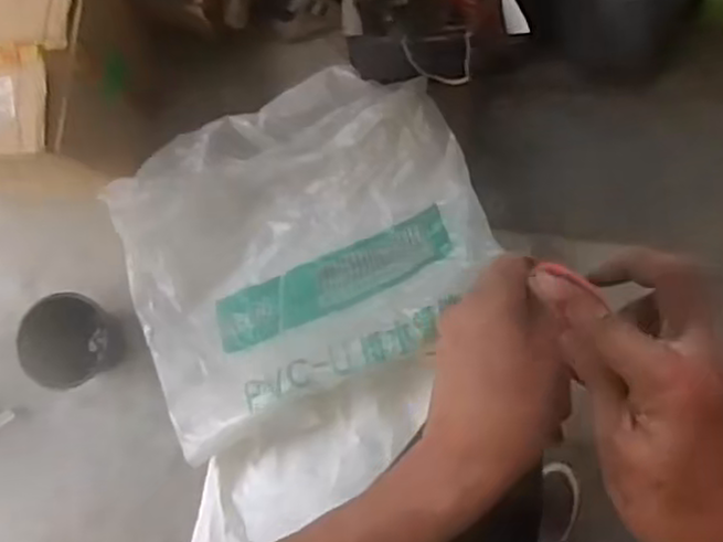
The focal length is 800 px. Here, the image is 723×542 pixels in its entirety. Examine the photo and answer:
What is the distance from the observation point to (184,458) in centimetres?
140.8

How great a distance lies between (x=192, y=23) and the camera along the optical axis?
4.841 feet

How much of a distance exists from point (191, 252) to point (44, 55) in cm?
39.9

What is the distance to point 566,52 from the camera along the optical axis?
1.338 meters

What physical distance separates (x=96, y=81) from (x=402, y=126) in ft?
1.696

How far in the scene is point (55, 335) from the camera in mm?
1485

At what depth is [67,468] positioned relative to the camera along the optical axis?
1.520 metres

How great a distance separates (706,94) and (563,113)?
0.260 meters

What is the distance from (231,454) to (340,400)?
218mm

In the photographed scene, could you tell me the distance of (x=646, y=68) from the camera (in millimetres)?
1299

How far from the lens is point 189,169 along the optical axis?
146.8 centimetres

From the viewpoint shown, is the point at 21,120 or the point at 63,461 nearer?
the point at 21,120

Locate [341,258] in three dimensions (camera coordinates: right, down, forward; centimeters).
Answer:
(-2.9, -2.2, 141.1)

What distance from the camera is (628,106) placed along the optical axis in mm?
1339

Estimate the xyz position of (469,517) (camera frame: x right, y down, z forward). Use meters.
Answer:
(0.053, 0.118, 0.385)

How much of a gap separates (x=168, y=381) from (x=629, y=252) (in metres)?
1.185

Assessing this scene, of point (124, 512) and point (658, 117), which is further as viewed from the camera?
point (124, 512)

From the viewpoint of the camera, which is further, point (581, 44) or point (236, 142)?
point (236, 142)

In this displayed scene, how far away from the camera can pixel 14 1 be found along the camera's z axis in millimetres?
1427

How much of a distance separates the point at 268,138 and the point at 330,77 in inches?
6.17

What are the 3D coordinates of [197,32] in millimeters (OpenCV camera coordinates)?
(-292, -435, 1489)
